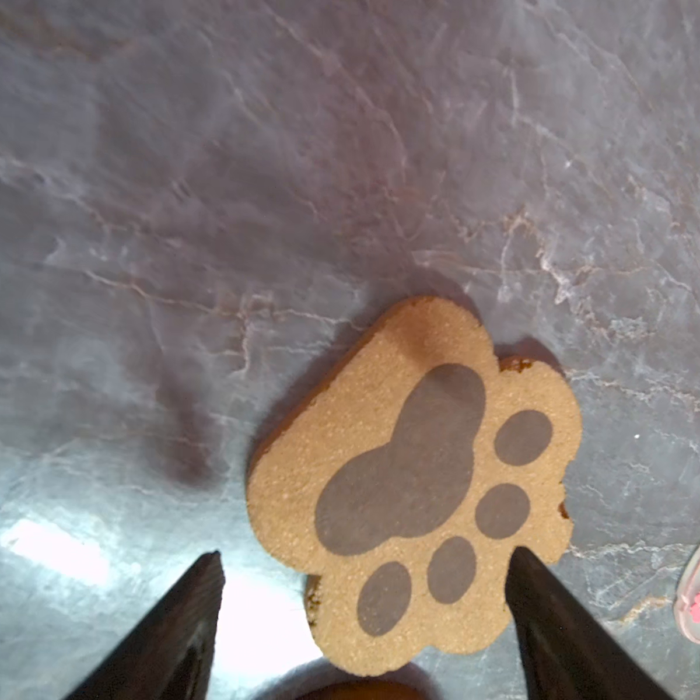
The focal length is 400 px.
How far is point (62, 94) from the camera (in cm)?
8.5
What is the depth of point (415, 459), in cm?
12.6
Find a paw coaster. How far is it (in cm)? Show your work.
Position in the image: (409, 485)
Endpoints: (307, 617), (544, 363)
Span in the image = sqrt((544 - 307)^2 + (617 - 363)^2) = 347 px
Physical span: about 11.0 cm
Distance from the camera = focal length * physical span / span in the image = 400 * 11.0 / 347 = 12.7 cm
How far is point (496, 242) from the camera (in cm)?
12.9
